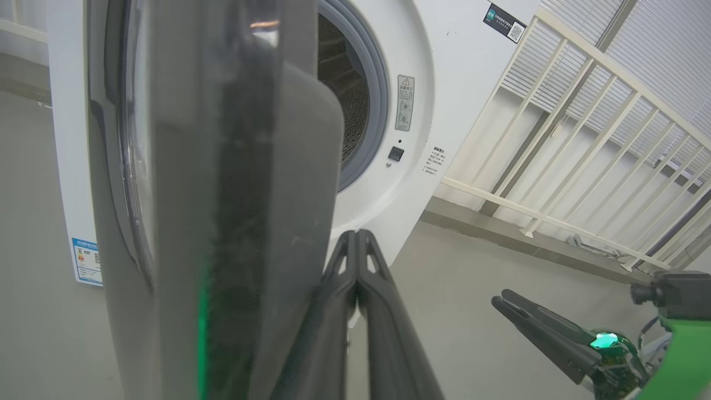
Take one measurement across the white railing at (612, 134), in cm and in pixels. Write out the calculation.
Real span: about 79.4 cm
Edges: (555, 226), (643, 85)
Span in the image = sqrt((643 - 555)^2 + (226 - 85)^2) = 166 px
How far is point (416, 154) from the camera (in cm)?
43.9
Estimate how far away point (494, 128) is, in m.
1.333
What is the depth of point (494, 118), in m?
1.311
